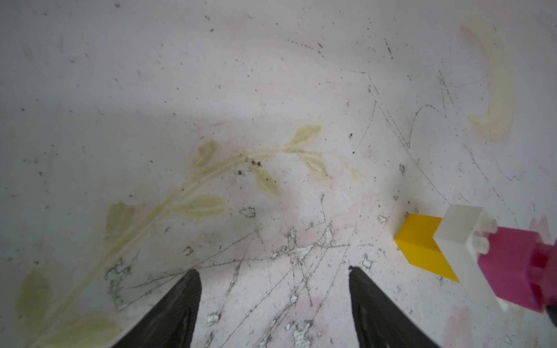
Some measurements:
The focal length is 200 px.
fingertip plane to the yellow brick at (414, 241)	58 mm.
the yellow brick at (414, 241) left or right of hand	Right.
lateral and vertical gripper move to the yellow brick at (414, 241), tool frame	Right by 117 mm, down by 36 mm.
